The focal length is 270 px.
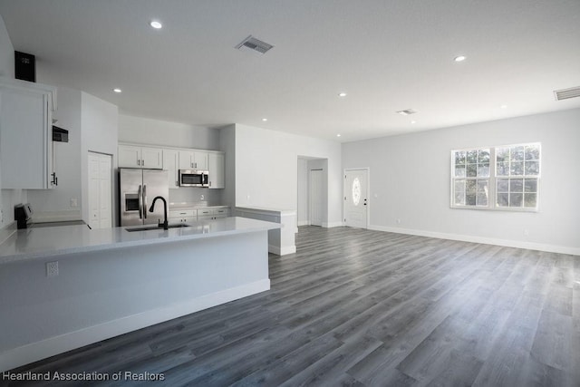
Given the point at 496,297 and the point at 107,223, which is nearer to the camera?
the point at 496,297

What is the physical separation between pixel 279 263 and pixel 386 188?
5.03 meters

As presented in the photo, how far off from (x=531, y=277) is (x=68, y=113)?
769 cm

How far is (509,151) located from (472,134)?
0.87 m

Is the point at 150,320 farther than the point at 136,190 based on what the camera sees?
No

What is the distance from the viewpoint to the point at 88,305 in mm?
2336

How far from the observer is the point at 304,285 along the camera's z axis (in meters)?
3.74

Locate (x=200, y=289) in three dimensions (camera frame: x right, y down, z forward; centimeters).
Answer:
(-99, 106, 300)

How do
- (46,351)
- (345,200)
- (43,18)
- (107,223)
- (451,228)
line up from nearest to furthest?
(46,351)
(43,18)
(107,223)
(451,228)
(345,200)

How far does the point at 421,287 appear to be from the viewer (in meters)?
3.68

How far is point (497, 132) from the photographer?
20.8ft

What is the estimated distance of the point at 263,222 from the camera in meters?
3.50

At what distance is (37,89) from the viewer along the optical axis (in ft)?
7.93

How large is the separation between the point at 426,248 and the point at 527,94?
11.1 feet

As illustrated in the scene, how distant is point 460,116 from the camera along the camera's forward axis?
598 cm

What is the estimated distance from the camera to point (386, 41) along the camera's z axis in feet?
9.54

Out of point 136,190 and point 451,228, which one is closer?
point 136,190

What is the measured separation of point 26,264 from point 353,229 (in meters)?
7.84

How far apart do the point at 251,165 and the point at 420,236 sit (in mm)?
5091

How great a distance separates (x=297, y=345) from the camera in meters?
2.33

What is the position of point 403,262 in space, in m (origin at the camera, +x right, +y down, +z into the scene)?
(2.06, 1.25, 4.90)

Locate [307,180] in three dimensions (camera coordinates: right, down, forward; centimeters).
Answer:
(66, -47, 1013)

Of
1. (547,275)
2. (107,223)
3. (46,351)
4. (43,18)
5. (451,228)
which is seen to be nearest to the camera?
(46,351)
